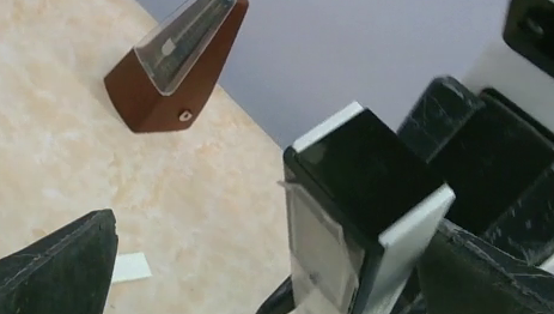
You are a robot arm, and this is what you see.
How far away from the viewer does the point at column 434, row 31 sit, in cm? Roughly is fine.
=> 75 centimetres
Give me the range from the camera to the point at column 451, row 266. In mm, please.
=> 122 millimetres
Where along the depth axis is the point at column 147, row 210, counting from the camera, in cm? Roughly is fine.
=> 57 centimetres
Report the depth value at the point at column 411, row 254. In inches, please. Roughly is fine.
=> 5 inches
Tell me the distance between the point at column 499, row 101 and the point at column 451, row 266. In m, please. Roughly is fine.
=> 0.11 metres
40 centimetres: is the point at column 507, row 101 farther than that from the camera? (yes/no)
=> No
